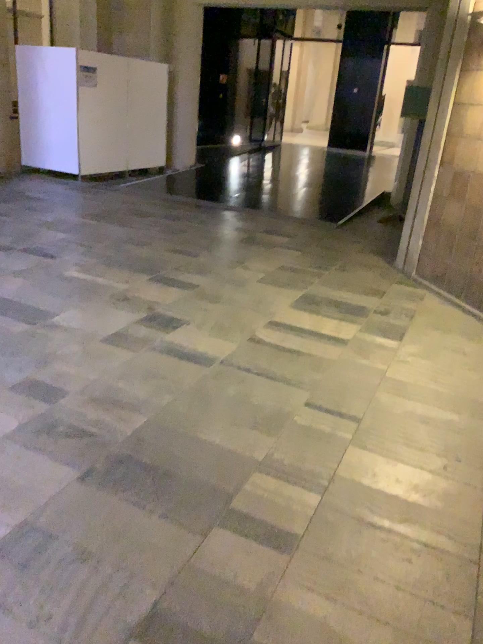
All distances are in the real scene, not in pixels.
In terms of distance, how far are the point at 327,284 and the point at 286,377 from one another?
72.7 inches

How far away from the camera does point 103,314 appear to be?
12.2 ft

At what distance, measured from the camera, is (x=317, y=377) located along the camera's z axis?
3.15 metres

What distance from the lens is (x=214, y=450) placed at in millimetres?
2393

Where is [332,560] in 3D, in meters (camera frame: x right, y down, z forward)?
(0.32, 0.86, 1.87)

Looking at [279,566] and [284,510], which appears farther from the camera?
[284,510]

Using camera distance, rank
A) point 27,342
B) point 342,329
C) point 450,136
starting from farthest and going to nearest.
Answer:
1. point 450,136
2. point 342,329
3. point 27,342

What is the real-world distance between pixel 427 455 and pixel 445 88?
11.0 feet

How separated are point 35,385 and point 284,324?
5.83 feet

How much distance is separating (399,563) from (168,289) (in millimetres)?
2918

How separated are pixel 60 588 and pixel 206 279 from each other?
3223mm

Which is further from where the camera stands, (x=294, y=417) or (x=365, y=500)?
(x=294, y=417)

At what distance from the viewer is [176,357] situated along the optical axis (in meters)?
3.23

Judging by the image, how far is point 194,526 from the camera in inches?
77.6

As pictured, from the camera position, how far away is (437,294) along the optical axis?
4.70 m

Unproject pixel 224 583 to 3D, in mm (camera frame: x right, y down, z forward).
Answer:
(-54, 874, 1741)

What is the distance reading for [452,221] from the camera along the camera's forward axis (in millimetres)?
4590

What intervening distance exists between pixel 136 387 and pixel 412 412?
149 cm

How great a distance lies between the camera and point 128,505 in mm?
2031

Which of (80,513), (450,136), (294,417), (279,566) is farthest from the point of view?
(450,136)

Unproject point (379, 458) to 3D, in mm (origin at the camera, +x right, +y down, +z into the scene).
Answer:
(638, 655, 2451)

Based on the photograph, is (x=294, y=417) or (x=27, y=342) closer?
(x=294, y=417)

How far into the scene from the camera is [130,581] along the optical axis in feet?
5.64
